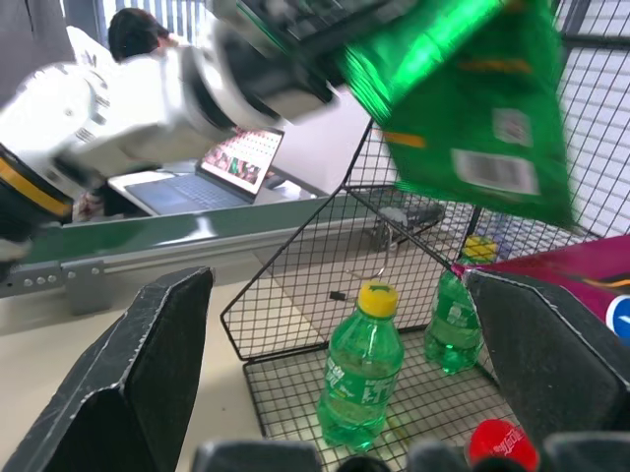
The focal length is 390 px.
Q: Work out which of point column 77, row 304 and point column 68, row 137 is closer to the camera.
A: Point column 68, row 137.
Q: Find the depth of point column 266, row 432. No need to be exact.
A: Around 35 centimeters.
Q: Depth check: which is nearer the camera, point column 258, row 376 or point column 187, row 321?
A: Point column 187, row 321.
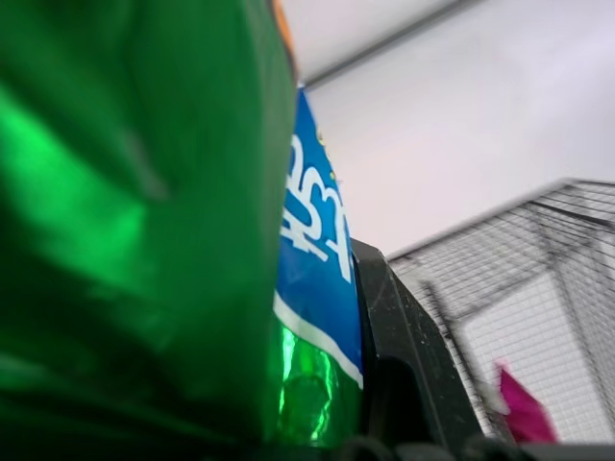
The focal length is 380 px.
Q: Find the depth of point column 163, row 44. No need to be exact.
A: Around 7 centimeters.
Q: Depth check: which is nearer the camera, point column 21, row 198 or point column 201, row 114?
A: Point column 21, row 198.
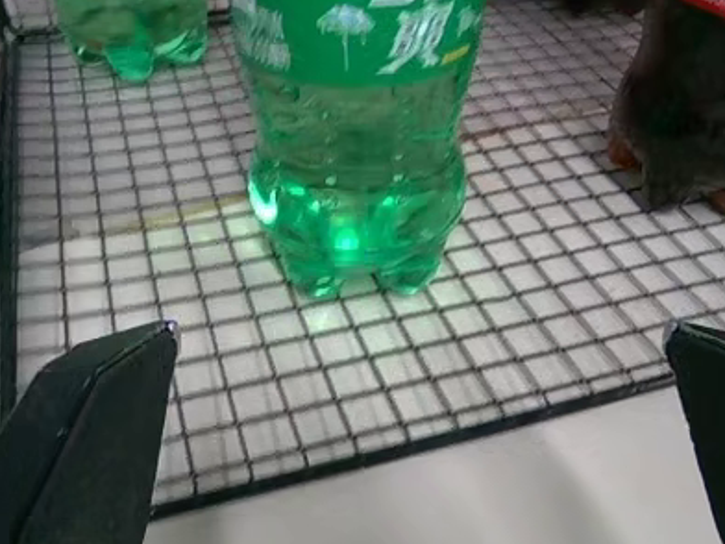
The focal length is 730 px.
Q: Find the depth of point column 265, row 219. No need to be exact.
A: Around 20 centimeters.
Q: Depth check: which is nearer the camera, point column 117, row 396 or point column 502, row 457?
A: Point column 117, row 396.
